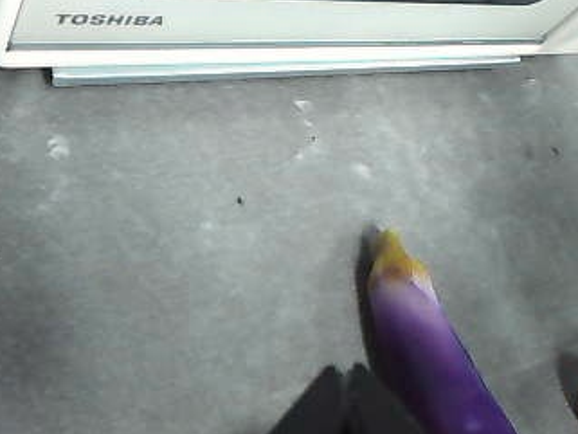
approach-axis distance from the gripper tips to the eggplant @ <451, 377>:
18.2 cm.
lateral correction for the eggplant @ <451, 377>:
Right.
